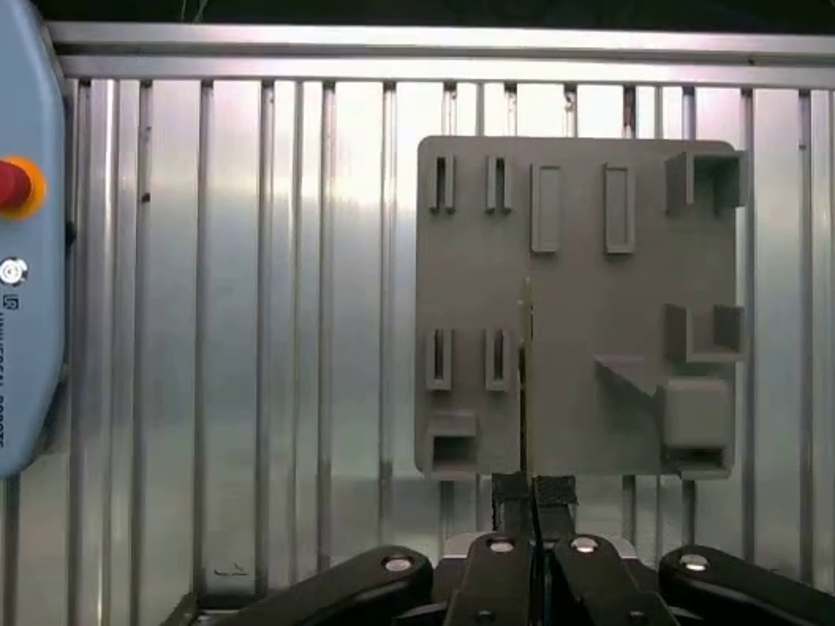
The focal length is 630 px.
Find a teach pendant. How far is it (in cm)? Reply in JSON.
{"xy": [19, 222], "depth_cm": 36.7}
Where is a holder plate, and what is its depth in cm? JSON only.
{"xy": [581, 316], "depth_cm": 40.4}
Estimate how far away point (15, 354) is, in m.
0.365
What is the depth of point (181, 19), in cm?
127.1
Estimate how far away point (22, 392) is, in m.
0.365
